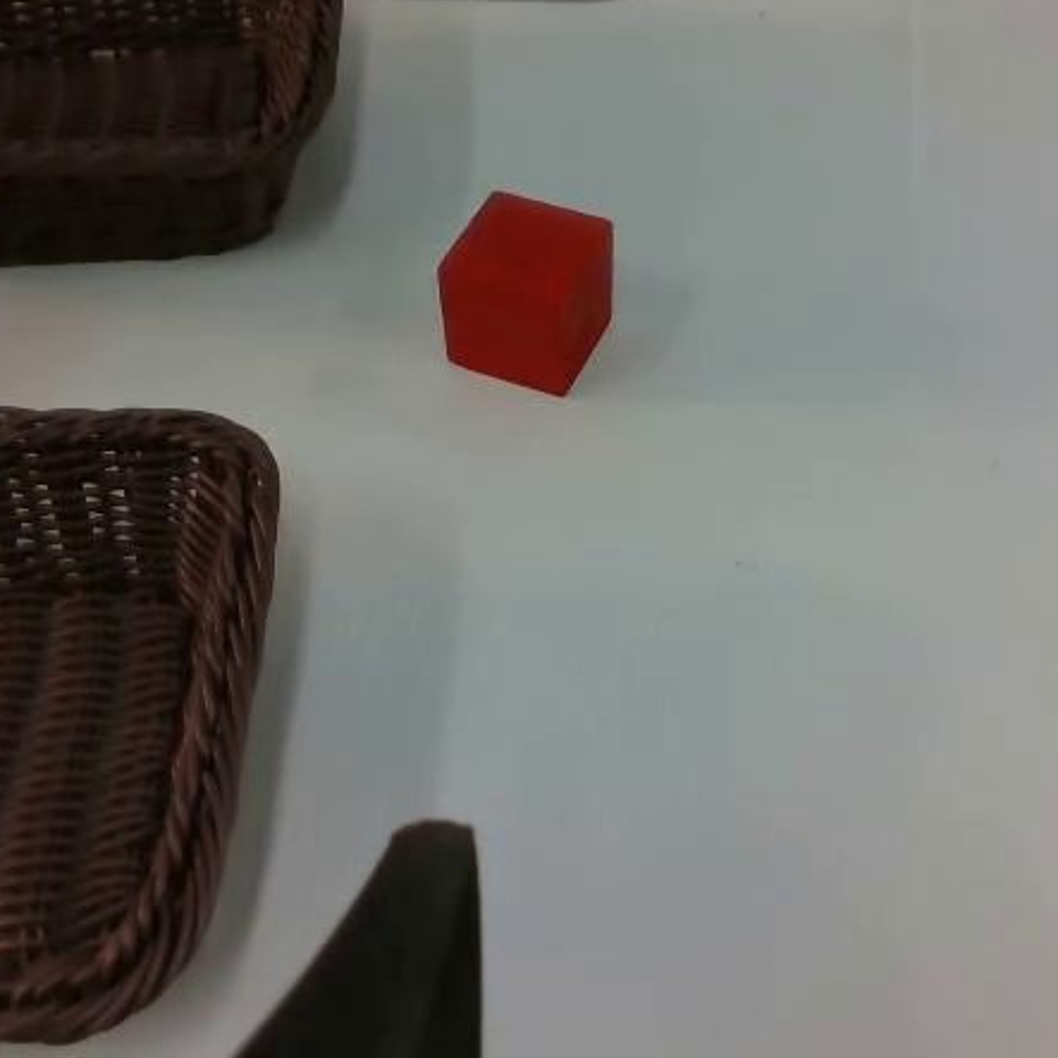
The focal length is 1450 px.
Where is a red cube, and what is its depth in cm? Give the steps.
Pixel: (526, 280)
Opposite edges: (502, 377), (548, 207)
Size in the image = √((548 - 502)² + (377 - 207)²) = 176 px
Physical size ≈ 6.5 cm
Distance from the camera = focal length × physical size / size in the image = 1450 × 6.5 / 176 = 53.6 cm
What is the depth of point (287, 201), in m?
0.625
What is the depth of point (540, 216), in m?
0.534
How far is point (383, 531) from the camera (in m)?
0.502
